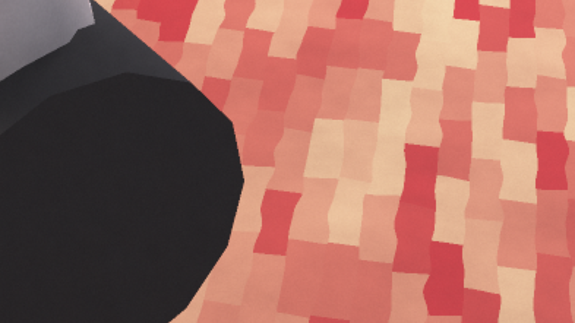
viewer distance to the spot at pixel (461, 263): 652 mm
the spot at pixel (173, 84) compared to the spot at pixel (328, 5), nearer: the spot at pixel (173, 84)
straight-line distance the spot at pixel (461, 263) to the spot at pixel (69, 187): 343 mm
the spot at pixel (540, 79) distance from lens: 773 mm
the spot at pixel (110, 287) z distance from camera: 352 mm
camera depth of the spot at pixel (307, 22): 805 mm
